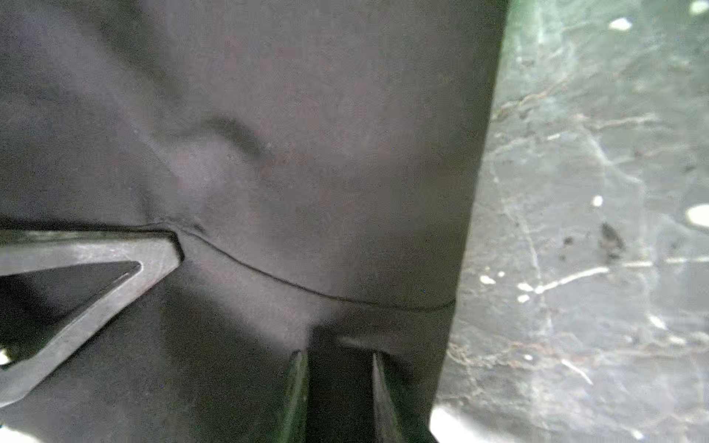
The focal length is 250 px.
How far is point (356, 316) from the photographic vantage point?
0.09 metres

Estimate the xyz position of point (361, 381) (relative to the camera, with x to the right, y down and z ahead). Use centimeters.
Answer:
(0.7, 5.4, 9.0)

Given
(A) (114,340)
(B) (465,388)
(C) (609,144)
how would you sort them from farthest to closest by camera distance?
(A) (114,340), (B) (465,388), (C) (609,144)

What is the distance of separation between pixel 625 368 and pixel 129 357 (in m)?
0.18

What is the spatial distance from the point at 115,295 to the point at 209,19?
107 mm

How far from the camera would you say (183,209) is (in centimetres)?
10.5

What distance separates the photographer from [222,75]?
92 mm

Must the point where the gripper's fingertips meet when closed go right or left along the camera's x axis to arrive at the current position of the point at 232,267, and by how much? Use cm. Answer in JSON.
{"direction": "left", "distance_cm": 4.6}

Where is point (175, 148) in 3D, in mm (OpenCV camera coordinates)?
(-67, -27, 100)

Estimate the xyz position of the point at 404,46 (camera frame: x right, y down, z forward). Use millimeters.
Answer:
(19, -50, 76)

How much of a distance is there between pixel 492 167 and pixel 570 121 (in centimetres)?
2.1

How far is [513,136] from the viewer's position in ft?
0.24

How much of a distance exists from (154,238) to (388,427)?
0.11 m

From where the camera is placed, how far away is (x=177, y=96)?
98 millimetres

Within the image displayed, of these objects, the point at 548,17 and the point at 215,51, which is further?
the point at 215,51

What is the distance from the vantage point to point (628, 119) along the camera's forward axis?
63 mm

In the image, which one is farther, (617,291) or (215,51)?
(215,51)

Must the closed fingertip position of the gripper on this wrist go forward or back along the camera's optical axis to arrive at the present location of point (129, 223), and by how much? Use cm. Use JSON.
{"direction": "forward", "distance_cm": 1.8}

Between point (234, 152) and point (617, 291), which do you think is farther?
point (234, 152)

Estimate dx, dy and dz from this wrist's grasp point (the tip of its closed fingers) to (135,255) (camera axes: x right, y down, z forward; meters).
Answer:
(-0.084, -0.038, 0.006)

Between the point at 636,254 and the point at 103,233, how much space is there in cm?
17.5

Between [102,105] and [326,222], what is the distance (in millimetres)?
109

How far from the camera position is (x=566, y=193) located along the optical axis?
0.229 ft

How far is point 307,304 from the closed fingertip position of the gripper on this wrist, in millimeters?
25

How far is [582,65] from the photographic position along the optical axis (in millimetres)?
66

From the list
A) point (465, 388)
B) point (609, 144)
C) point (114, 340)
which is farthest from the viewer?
point (114, 340)

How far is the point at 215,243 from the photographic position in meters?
0.10
